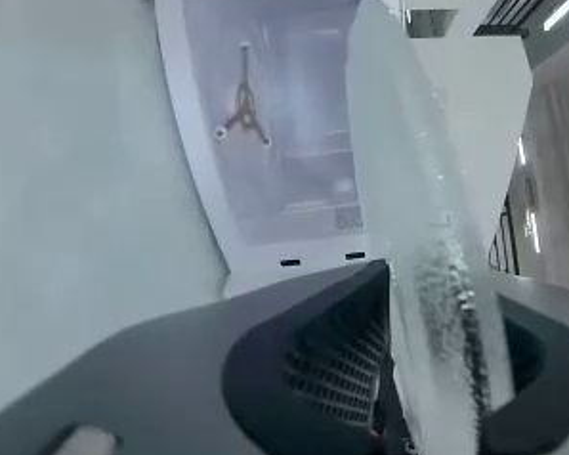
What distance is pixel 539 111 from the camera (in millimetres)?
3556

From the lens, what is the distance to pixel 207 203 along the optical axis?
0.362 m

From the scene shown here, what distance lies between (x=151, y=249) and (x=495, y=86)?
12.475 feet

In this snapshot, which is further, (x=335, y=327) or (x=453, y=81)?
(x=453, y=81)

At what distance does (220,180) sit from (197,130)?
0.196 ft

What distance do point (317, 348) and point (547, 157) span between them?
604.9cm

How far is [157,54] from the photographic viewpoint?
0.899 feet

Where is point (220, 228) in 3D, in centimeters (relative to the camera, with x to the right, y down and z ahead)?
(-7.6, 0.2, 37.8)

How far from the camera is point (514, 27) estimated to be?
2.373 metres

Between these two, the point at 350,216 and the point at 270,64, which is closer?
the point at 270,64

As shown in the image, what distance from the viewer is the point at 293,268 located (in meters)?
0.384

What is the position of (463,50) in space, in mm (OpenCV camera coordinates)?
(2063, -2104, 2559)

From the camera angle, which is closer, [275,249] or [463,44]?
[275,249]

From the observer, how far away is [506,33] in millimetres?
2489

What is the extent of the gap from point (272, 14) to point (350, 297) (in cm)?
25.8

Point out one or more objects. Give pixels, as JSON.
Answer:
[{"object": "plate", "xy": [424, 272]}]

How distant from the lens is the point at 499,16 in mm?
2241

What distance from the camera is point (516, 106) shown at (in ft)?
8.327
